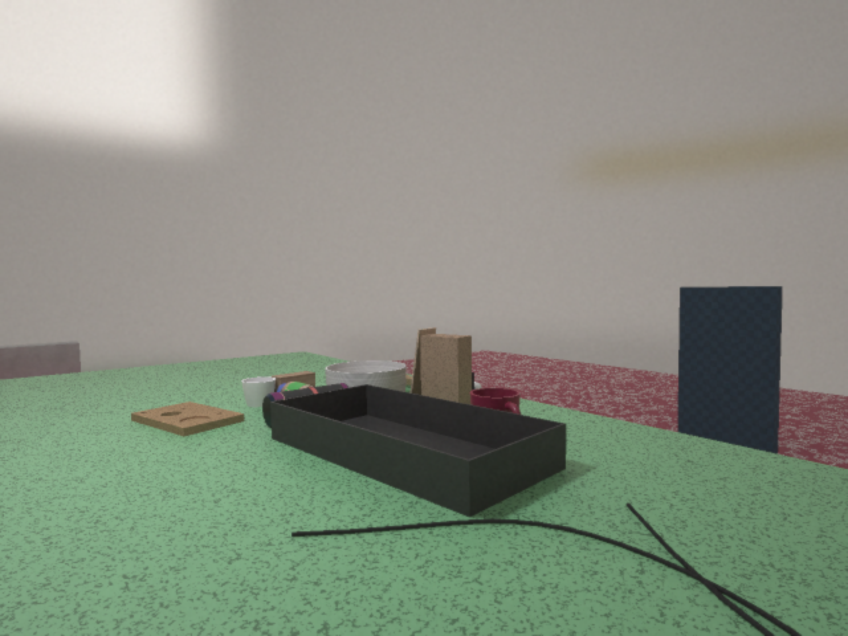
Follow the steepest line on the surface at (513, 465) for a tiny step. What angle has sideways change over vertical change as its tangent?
0 degrees
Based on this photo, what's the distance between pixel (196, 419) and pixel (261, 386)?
135 mm
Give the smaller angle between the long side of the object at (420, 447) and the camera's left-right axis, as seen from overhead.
45 degrees
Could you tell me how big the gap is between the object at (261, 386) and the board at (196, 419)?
63 mm
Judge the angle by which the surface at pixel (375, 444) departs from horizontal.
90 degrees
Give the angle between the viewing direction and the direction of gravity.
87 degrees
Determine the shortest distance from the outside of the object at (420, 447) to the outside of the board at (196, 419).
116 mm
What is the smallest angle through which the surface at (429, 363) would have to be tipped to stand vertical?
0 degrees
